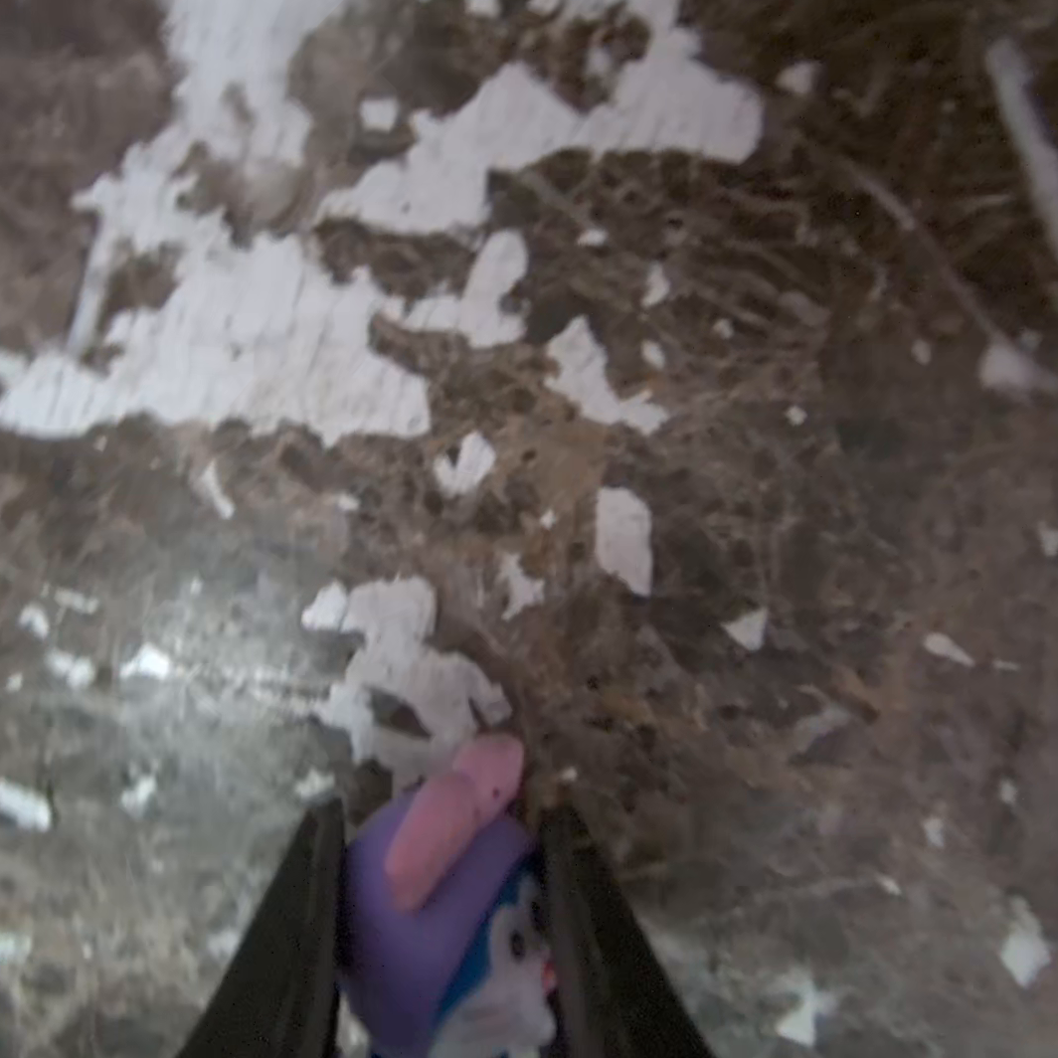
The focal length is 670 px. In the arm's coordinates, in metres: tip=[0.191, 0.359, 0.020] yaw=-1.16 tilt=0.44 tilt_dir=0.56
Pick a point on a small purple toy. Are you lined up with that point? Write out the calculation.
Small purple toy: at (447, 979)
Spot straight below the gripper: (442, 848)
Gap right in the picture ≈ 0.002 m
Gap up in the picture ≈ -0.006 m
Picture right, in the arm's axes = (cos(yaw), sin(yaw)) = (cos(-1.16), sin(-1.16)) = (0.399, -0.917)
Picture up, in the arm's axes = (-sin(yaw), cos(yaw)) = (0.917, 0.399)
Move = gap right · picture right + gap up · picture up = 0.002 · (0.399, -0.917) + (-0.006) · (0.917, 0.399) = (-0.005, -0.004) m
Target = tip + move = (0.191, 0.359) + (-0.005, -0.004) = (0.186, 0.355) m
Distance to move = √((-0.005)² + (-0.004)²) = 0.006 m
Lined up (within 0.02 m)? 0.006 < 0.02, so yes
